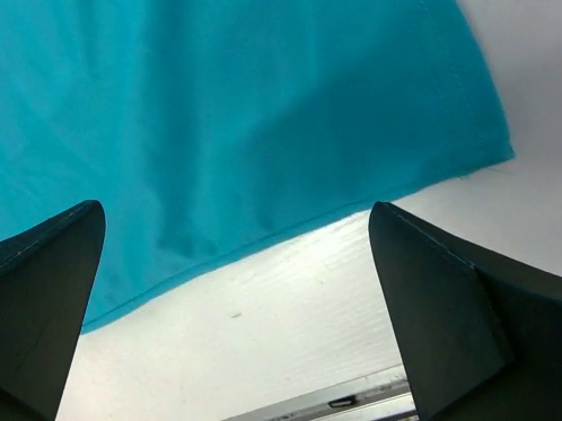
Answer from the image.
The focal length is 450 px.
- the cloth at pixel <163, 49> less than 7 inches from the end effector fingertips
- Yes
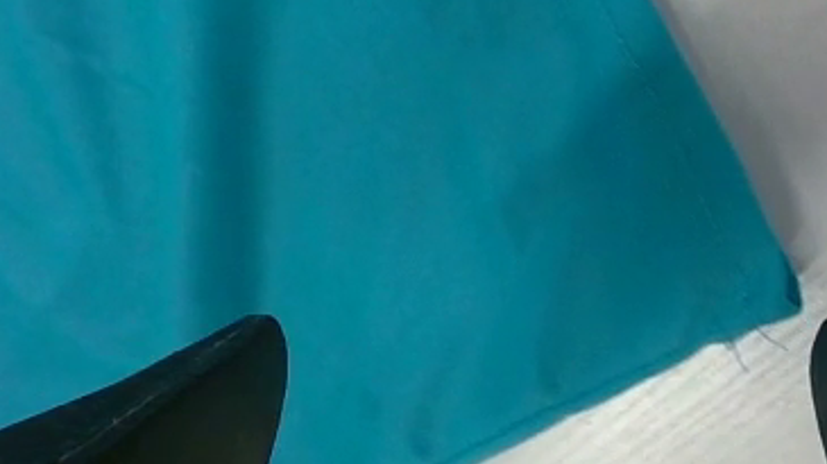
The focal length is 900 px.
- the cloth at pixel <239, 10> less than 6.6 inches from the end effector fingertips
- Yes
